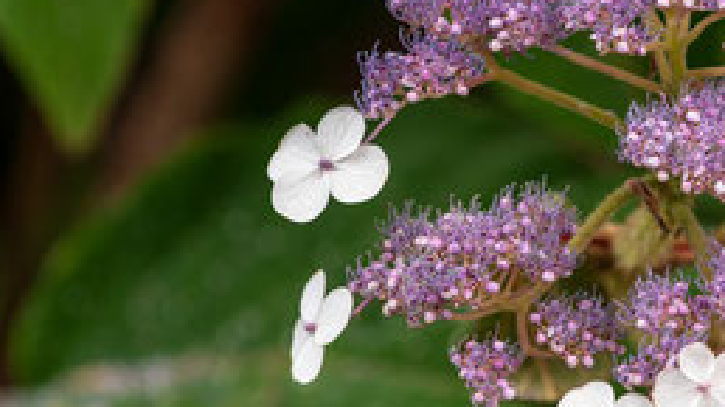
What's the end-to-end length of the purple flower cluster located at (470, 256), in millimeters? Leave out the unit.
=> 49
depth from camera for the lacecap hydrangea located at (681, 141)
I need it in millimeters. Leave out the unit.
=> 612
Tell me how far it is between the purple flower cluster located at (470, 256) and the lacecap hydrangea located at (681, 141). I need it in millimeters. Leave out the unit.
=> 50
